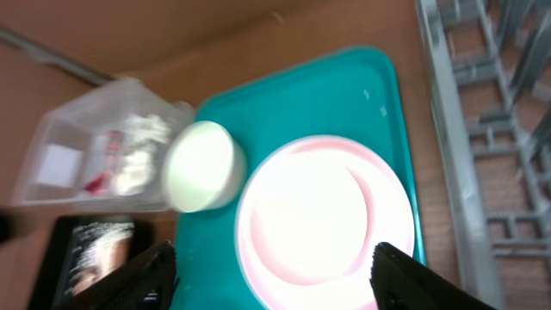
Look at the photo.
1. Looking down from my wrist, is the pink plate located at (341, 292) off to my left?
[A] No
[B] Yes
A
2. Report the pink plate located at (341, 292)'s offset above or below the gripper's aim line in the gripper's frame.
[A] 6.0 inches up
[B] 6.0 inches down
B
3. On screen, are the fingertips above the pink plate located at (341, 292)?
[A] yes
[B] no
A
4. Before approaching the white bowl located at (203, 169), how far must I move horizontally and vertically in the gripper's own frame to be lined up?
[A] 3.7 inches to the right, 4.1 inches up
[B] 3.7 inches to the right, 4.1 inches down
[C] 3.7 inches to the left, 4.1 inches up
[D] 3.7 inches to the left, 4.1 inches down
D
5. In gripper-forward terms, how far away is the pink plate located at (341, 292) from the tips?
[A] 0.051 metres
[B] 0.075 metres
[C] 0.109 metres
C
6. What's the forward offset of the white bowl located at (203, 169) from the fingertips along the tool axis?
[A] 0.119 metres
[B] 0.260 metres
B
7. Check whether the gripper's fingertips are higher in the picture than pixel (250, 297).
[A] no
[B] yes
B
